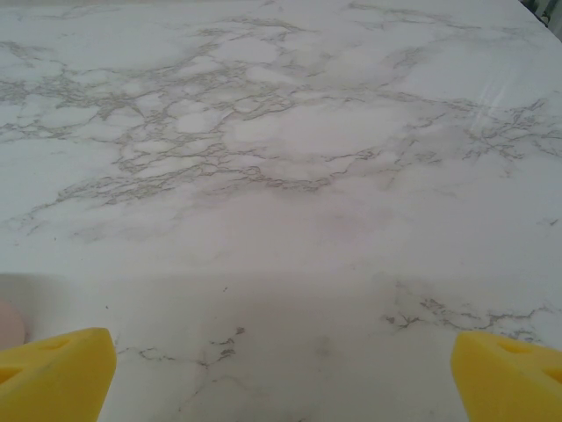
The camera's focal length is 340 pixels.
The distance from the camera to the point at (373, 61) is 28.6 cm.
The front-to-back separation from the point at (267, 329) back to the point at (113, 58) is 14.1 cm.
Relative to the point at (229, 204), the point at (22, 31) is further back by 13.1 cm.
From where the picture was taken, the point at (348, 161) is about 21.5 cm away.
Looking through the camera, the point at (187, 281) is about 16.7 cm away.
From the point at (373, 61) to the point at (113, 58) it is 22.2 cm.
